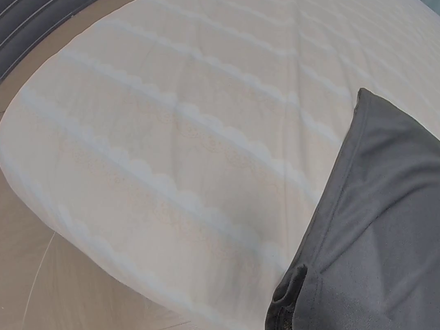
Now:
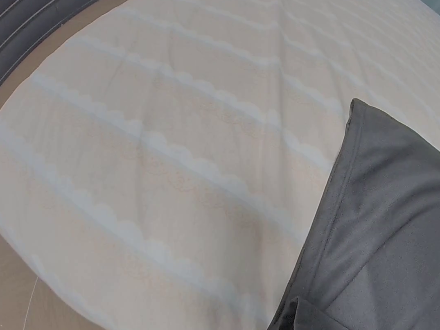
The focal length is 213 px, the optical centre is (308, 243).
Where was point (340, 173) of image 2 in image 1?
[349, 148]
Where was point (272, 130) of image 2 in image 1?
[291, 109]
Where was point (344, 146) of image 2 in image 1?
[352, 126]
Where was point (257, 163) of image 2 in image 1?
[278, 134]
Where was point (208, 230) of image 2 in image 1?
[236, 185]
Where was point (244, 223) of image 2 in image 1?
[267, 181]
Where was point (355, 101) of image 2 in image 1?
[361, 90]
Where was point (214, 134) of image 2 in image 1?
[242, 109]
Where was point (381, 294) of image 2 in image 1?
[385, 253]
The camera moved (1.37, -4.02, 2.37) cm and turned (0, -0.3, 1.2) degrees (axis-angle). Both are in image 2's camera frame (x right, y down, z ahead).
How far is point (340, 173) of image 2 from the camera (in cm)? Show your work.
Match in image 1: (349, 148)
Lens distortion: too large to triangulate
Depth by eye ≈ 20.4 cm
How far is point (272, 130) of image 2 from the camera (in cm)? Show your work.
Match in image 1: (291, 109)
Lens distortion: too large to triangulate
Depth by eye ≈ 19.1 cm
